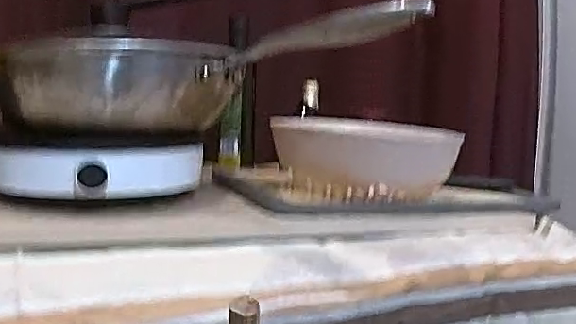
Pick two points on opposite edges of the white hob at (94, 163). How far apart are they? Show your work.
Physical size ≈ 6.1 cm
Edges: (94, 201), (95, 138)
Size in the image = √((95 - 94)² + (201 - 138)²) = 63 px
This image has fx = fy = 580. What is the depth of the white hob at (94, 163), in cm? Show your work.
Distance from the camera = focal length × physical size / size in the image = 580 × 6.1 / 63 = 56.2 cm
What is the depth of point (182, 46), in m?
0.531
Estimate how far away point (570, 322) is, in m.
0.587
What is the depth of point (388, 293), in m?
0.520
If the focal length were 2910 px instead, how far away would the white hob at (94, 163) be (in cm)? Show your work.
Distance from the camera = focal length × physical size / size in the image = 2910 × 6.1 / 63 = 281.8 cm
